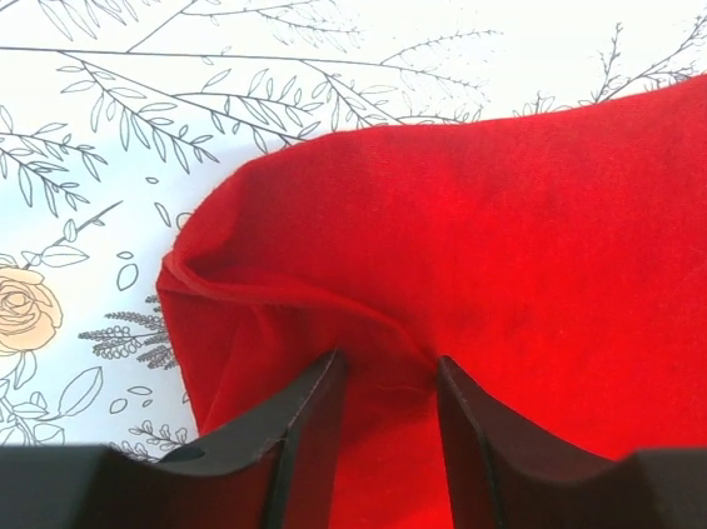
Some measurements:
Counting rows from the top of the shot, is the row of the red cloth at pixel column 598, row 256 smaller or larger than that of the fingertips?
smaller

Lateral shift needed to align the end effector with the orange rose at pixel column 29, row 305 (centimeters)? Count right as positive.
-10.0

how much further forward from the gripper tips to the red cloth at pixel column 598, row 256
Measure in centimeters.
2.5

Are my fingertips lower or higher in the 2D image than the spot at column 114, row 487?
higher

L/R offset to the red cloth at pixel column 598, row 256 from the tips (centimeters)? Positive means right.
+6.4

